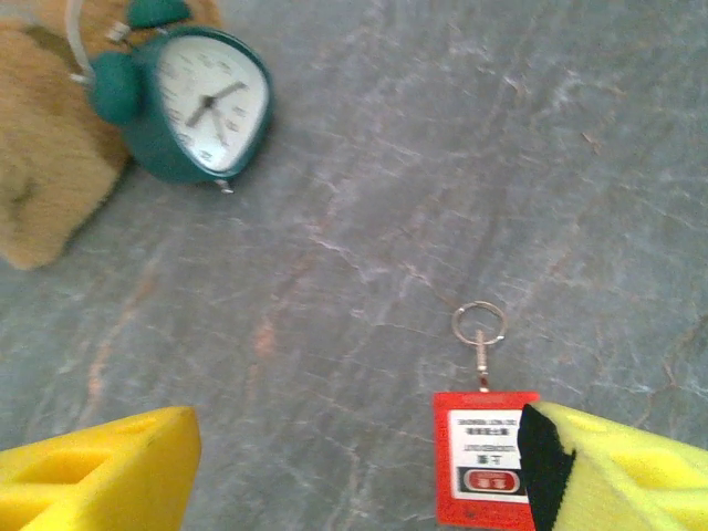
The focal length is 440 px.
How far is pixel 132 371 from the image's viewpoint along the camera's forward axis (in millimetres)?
248

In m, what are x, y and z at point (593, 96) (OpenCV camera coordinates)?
(0.125, -0.087, 0.221)

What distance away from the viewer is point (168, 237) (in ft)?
0.928

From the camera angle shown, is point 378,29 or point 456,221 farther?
point 378,29

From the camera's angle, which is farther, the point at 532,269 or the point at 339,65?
the point at 339,65

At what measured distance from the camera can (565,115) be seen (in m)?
0.222

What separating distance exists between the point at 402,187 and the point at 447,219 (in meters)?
0.033

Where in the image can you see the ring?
[479, 323]

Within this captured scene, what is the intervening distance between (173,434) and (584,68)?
257 mm

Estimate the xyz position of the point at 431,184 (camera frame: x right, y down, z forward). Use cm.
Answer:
(4.4, -4.4, 23.2)

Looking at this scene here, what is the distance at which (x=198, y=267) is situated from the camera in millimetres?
264

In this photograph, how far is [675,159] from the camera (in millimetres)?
194

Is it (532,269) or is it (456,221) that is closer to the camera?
(532,269)

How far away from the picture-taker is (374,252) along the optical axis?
0.227 metres

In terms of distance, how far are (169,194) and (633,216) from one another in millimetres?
274

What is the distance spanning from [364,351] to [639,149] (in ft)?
0.523

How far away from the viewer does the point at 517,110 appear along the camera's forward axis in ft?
0.765

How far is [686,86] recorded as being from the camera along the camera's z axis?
206 millimetres
